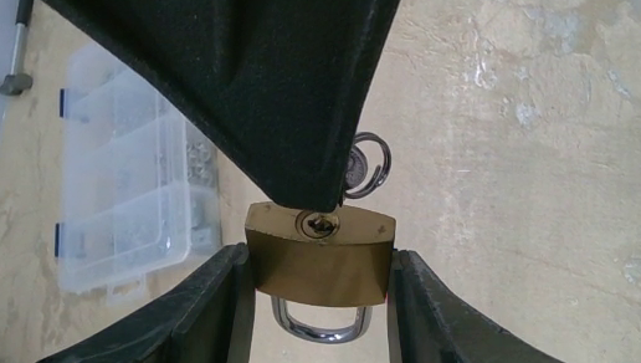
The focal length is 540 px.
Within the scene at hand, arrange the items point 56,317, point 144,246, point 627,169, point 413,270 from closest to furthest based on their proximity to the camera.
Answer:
point 413,270, point 627,169, point 144,246, point 56,317

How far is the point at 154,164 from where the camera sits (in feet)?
1.225

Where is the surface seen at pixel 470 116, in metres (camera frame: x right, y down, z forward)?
(0.079, -0.035, 0.279)

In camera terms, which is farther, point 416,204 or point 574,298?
point 416,204

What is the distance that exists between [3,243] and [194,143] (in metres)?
0.330

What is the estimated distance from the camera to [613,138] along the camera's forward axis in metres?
0.234

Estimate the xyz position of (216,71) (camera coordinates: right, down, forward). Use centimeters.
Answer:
(-1.7, -1.8, 8.8)

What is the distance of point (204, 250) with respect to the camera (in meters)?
0.356

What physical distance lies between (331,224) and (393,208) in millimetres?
171

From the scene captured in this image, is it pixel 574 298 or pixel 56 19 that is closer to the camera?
pixel 574 298

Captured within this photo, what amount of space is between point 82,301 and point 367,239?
0.410m

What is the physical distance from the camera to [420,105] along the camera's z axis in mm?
298

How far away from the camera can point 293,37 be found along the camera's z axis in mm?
82

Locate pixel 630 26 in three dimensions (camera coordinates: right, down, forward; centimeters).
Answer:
(14.4, -7.2, 23.7)

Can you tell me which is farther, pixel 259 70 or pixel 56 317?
pixel 56 317

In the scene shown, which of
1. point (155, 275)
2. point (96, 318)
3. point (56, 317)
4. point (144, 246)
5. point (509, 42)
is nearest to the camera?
point (509, 42)

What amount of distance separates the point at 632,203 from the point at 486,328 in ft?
0.579

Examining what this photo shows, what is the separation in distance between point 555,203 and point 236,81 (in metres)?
0.201

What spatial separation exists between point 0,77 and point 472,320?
0.687m

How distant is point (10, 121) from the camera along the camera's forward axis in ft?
2.024

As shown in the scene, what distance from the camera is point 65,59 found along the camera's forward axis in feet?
1.853

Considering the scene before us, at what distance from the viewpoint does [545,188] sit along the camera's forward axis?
24.8cm

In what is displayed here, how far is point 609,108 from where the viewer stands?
0.237m
